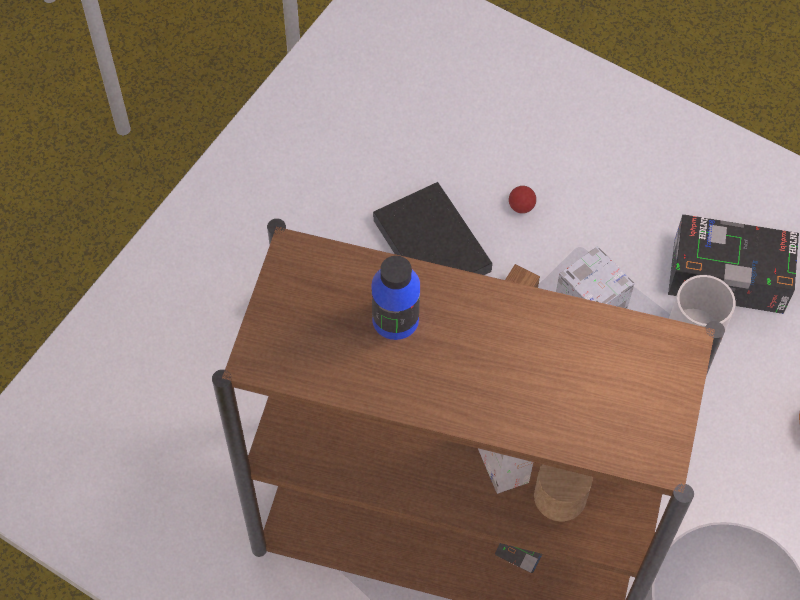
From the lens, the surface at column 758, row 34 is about 10 ft away.
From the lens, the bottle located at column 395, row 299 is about 5 ft away.
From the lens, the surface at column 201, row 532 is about 6 ft away.
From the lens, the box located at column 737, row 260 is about 7 ft away.
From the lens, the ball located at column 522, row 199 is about 7 ft away.
